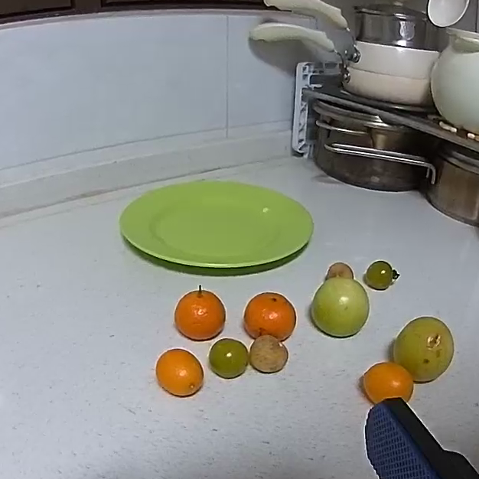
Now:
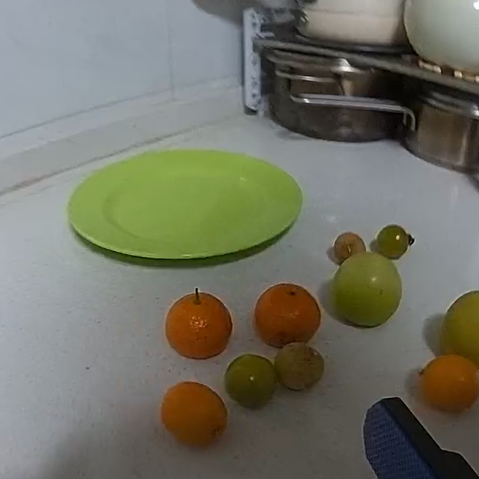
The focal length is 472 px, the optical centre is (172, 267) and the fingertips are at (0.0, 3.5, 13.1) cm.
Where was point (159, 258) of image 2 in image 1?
[186, 264]
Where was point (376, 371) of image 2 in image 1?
[336, 371]
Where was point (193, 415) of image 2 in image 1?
[176, 371]
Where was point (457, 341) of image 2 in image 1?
[403, 354]
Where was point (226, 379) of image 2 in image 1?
[209, 354]
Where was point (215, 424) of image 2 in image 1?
[191, 380]
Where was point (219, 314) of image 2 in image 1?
[215, 308]
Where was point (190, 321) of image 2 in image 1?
[191, 309]
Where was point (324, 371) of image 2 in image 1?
[287, 361]
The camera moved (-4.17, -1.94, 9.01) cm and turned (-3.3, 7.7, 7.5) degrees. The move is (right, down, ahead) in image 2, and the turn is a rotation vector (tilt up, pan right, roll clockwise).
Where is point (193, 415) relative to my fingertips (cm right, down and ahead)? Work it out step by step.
In image 1: (176, 371)
Lens distortion: small
Without the rotation = (176, 371) rotated by (3.3, -7.7, -7.5) degrees = (124, 346)
Shift in x = 124 - 193 = -69 px
Pixels from centre = 124 - 172 = -48 px
Depth = (focal length × move right - pixels from centre × move ahead) / shift = (472 × (-4.17) - (-48) × 9.01) / (-69) = (-1968.24 - (-432.48)) / (-69) = -1535.76 / (-69) = 22.3 cm
Right of the camera ≈ 1.0 cm
Down from the camera ≈ 7.3 cm
Offset = (right, down, depth) - fingertips = (1.0, 7.3, 22.3) - (0.0, 3.5, 13.1) = (1.0, 3.8, 9.2) cm
Would the fingertips close on that exact spot? no
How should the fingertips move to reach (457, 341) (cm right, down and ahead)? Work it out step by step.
In image 1: (403, 354)
Lens distortion: too large to triangulate
Depth by eye ≈ 24.9 cm
Right of the camera ≈ 17.5 cm
Down from the camera ≈ 4.6 cm
Offset = (right, down, depth) - fingertips = (17.5, 4.6, 24.9) - (0.0, 3.5, 13.1) = (17.5, 1.1, 11.8) cm
Would the fingertips close on that exact spot? no
